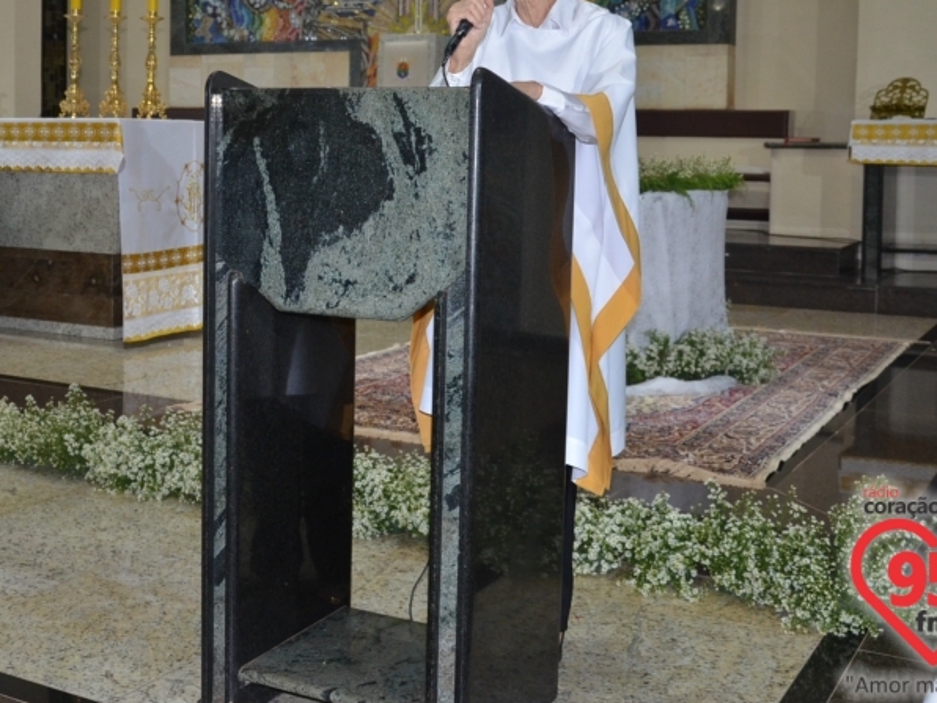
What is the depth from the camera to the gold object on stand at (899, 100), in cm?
766.0
